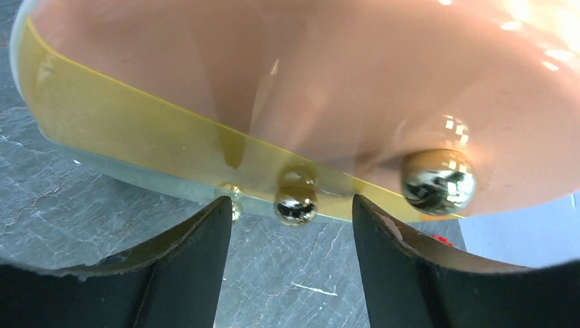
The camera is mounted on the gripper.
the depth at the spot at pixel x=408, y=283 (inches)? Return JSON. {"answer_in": 3.0}
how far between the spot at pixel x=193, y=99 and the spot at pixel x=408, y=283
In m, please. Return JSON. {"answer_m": 0.078}
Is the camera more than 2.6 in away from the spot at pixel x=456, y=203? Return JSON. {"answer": true}
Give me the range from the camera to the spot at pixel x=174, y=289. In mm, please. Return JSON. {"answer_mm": 77}
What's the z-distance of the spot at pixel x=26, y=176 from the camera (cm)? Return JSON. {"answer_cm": 19.0}
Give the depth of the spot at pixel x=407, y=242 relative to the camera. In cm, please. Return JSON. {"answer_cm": 8.6}
